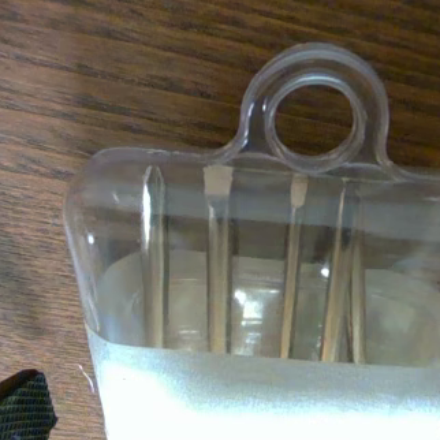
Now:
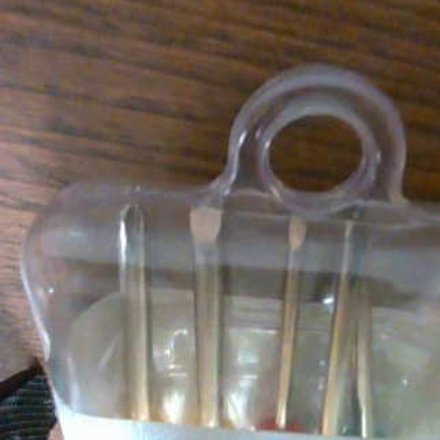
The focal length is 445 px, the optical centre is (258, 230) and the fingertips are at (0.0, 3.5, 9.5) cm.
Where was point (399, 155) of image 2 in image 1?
[384, 121]
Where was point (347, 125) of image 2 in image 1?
[341, 94]
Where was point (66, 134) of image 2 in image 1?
[95, 109]
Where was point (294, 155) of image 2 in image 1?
[295, 129]
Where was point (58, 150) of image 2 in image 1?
[87, 124]
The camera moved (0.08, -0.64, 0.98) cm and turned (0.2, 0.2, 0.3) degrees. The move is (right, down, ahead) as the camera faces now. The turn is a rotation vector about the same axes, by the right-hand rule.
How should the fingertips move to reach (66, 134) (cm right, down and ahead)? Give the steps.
In image 1: (95, 109)
Lens distortion: small
Corrected for the turn = (95, 109) rotated by (-0.2, -0.2, -0.3) degrees = (93, 111)
Shift in x = 93 - 66 = 27 px
Pixels from centre = 93 - 258 = -165 px
Depth = (focal length * move right - pixels from centre * move ahead) / shift = (445 * 0.08 - (-165) * 0.98) / 27 = (35.6 - (-161.7)) / 27 = 197.3 / 27 = 7.3 cm
Right of the camera = (x - centre x) * depth / focal length = (66 - 258) * 7.3 / 445 = -3.1 cm
Down from the camera = (y - centre y) * depth / focal length = (134 - 230) * 7.3 / 445 = -1.6 cm
Offset = (right, down, depth) - fingertips = (-3.1, -1.6, 7.3) - (0.0, 3.5, 9.5) = (-3.1, -5.1, -2.2) cm
Is that point where the fingertips would close? no
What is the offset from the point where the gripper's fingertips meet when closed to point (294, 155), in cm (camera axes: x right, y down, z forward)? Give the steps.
In image 1: (295, 129)
Lens distortion: small
Corrected for the turn = (295, 129) rotated by (-0.2, -0.2, -0.3) degrees = (293, 130)
Shift in y = 130 - 155 = -25 px
Pixels from centre = 130 - 230 = -100 px
Depth = (focal length * move down - pixels from centre * move ahead) / shift = (445 * (-0.64) - (-100) * 0.98) / (-25) = (-284.8 - (-98)) / (-25) = -186.8 / (-25) = 7.5 cm
Right of the camera = (x - centre x) * depth / focal length = (294 - 258) * 7.5 / 445 = 0.6 cm
Down from the camera = (y - centre y) * depth / focal length = (155 - 230) * 7.5 / 445 = -1.3 cm
Offset = (right, down, depth) - fingertips = (0.6, -1.3, 7.5) - (0.0, 3.5, 9.5) = (0.6, -4.8, -2.0) cm
Is that point where the fingertips would close? no
